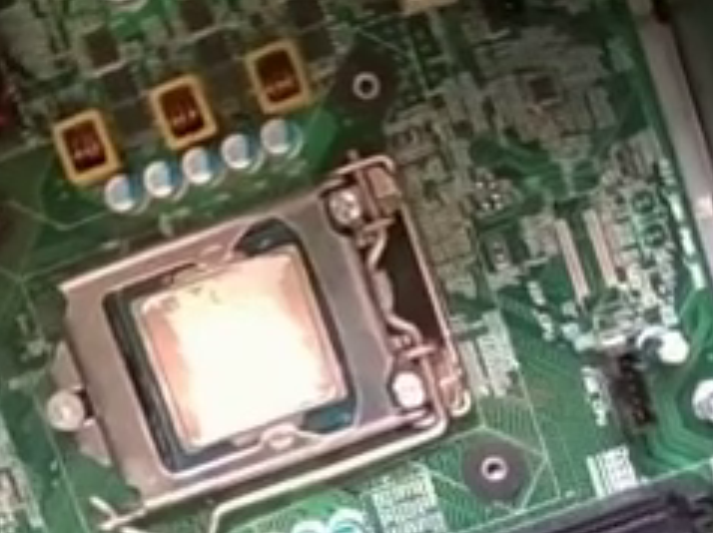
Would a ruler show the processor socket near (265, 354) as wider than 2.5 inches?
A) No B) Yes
A) No
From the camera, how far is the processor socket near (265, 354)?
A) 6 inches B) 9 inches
B) 9 inches
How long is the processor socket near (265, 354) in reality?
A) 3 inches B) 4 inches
A) 3 inches
